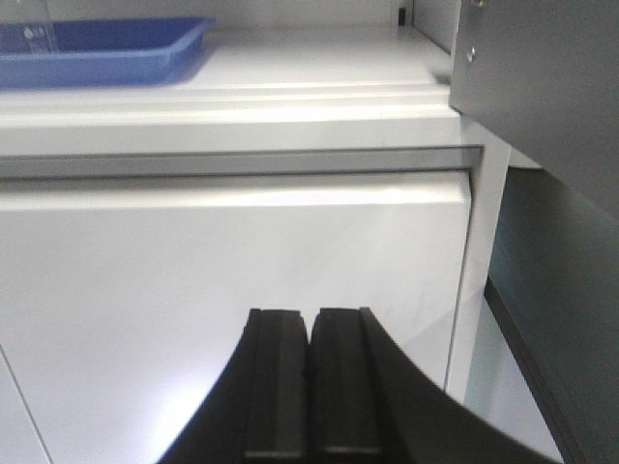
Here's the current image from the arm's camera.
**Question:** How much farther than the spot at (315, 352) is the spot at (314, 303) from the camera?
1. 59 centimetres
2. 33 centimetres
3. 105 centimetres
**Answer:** 2

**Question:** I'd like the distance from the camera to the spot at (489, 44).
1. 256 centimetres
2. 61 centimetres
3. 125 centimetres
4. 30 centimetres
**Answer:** 4

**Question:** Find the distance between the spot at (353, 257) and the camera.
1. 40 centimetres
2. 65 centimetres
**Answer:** 1

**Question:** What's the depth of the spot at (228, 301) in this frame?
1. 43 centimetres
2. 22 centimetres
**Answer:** 1

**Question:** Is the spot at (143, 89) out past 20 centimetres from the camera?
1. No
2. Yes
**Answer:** 2

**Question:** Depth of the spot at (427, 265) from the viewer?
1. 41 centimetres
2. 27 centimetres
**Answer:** 1

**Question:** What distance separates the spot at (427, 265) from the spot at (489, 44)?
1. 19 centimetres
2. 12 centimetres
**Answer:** 1

